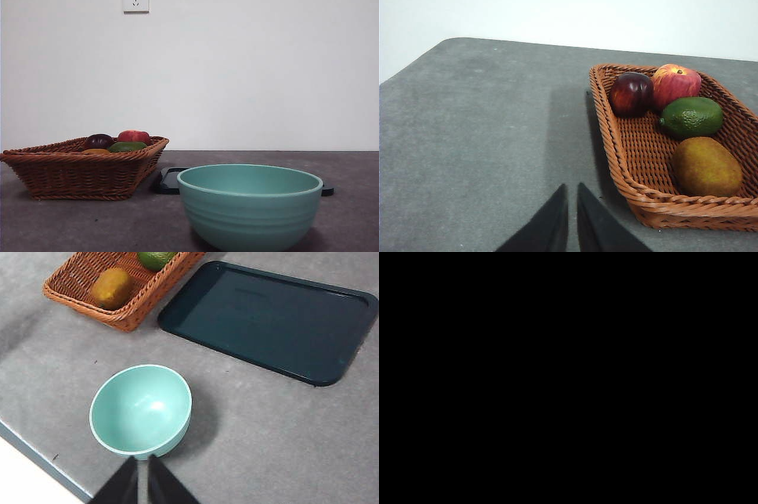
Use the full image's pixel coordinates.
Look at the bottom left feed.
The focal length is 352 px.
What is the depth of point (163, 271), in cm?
52.2
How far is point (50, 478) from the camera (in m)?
0.436
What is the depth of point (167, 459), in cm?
40.9
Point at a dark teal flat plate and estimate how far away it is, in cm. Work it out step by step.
Position in the image: (268, 322)
Edges: (185, 284), (359, 346)
Apparent span = sqrt((359 - 185)^2 + (346 - 284)^2) = 185 px
True span: about 26.9 cm
Depth = focal length * true span / apparent span = 352 * 26.9 / 185 = 51.2 cm
